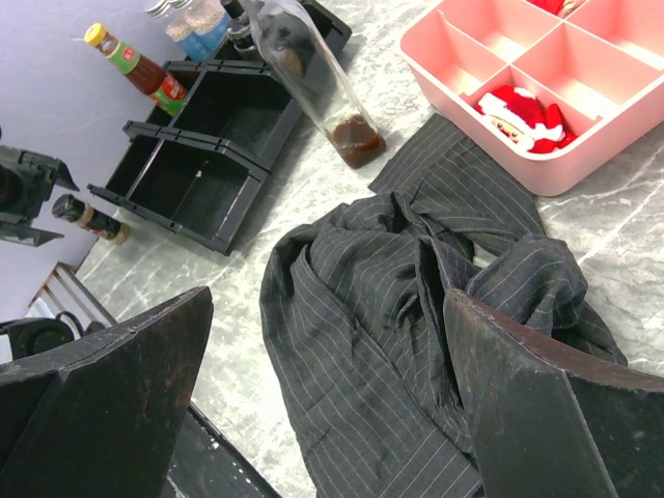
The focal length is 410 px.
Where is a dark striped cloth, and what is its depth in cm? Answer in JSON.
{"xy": [356, 282], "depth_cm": 38.8}
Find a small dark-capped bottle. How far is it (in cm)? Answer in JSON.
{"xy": [73, 210], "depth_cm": 60.2}
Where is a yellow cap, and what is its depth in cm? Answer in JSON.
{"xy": [95, 33], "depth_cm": 56.7}
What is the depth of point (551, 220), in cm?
37.2
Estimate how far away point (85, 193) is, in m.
0.726
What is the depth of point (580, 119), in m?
0.336
